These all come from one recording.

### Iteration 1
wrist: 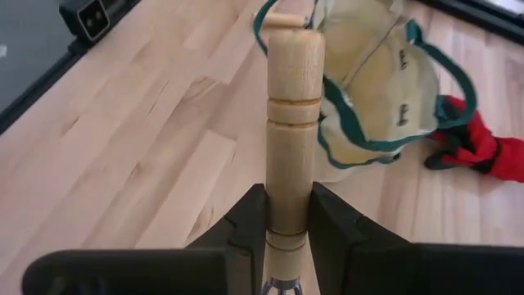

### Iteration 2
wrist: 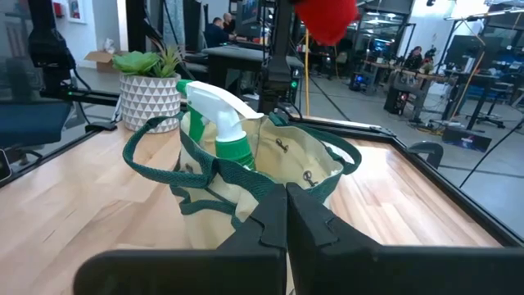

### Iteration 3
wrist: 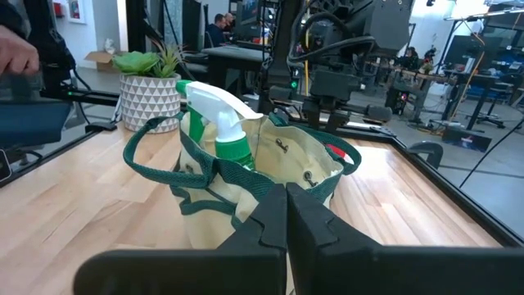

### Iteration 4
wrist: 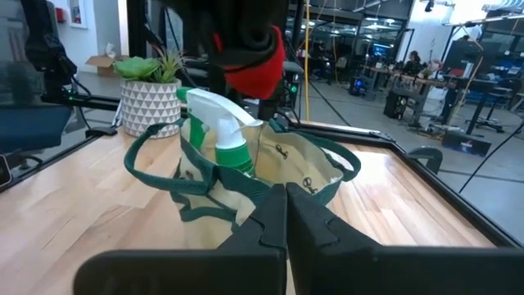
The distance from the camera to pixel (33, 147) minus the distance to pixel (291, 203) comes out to 116.0cm.
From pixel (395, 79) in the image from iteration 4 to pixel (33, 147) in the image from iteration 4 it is 585.3cm.
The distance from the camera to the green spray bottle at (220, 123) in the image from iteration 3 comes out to 22.7cm.
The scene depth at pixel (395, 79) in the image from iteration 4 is 541.0cm.
